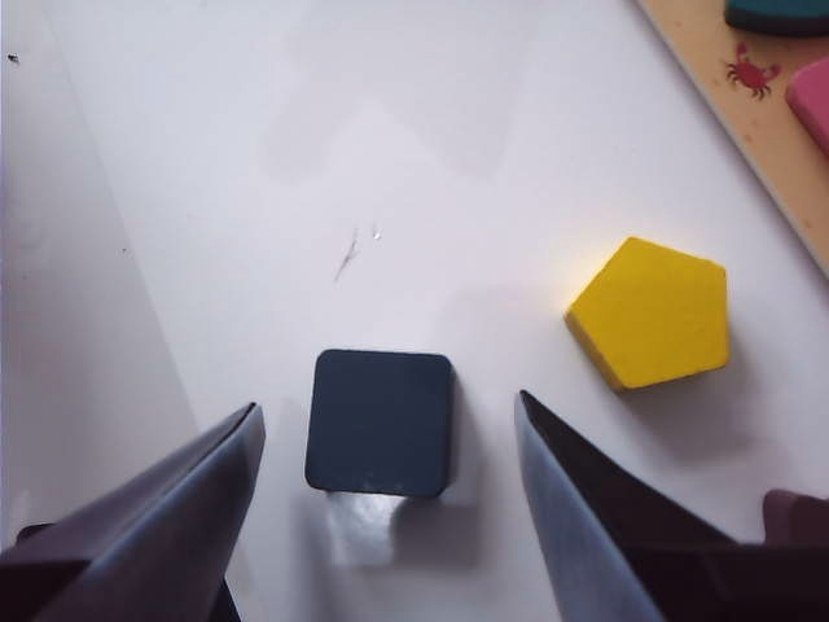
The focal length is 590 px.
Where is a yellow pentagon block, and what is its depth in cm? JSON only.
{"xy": [652, 314], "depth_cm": 13.7}
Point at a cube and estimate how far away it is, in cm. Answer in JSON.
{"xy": [378, 423], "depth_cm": 14.0}
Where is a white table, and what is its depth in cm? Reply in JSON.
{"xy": [389, 154], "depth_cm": 17.1}
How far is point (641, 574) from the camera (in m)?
0.06
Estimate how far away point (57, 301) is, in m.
0.18
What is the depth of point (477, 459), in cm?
15.2
